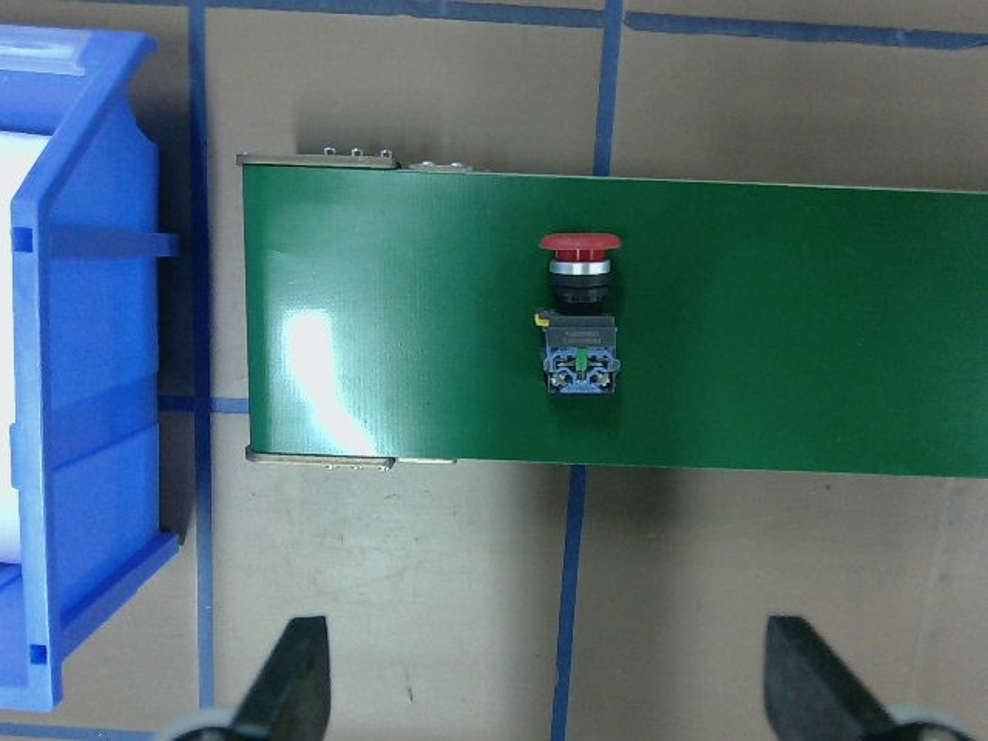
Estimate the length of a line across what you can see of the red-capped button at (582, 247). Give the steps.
Physical size ≈ 3.8 cm
Endpoints: (541, 247), (618, 247)
Apparent size = 618 - 541 = 77 px
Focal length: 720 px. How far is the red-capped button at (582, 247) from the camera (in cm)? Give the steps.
Depth = focal length * physical size / apparent size = 720 * 3.8 / 77 = 35.5 cm
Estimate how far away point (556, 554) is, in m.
0.465
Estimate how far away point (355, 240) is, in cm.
36.1
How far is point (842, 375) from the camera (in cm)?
37.3
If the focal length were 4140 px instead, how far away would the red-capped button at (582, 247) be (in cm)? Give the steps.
Depth = focal length * physical size / apparent size = 4140 * 3.8 / 77 = 204.3 cm
